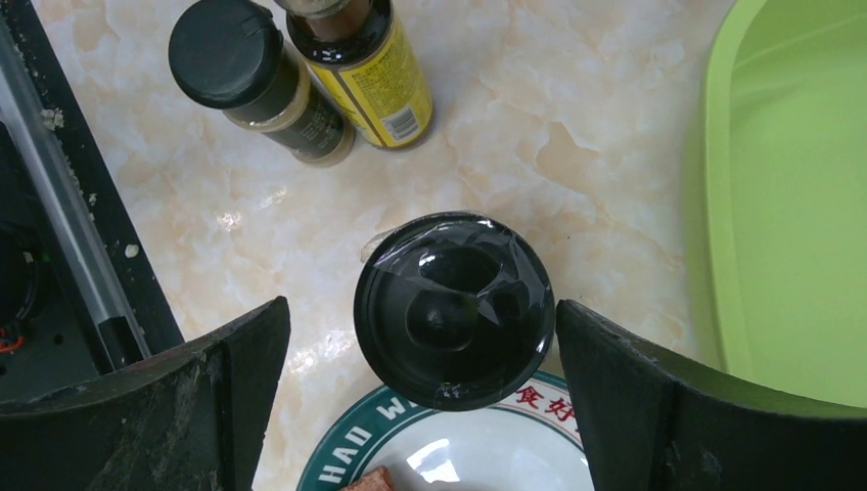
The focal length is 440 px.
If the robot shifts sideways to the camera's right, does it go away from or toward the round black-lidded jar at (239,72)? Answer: away from
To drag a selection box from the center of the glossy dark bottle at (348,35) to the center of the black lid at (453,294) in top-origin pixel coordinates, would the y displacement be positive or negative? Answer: positive
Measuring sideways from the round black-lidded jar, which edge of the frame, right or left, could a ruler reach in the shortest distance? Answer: left
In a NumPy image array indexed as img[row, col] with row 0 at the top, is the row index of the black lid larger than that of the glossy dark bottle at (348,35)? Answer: yes
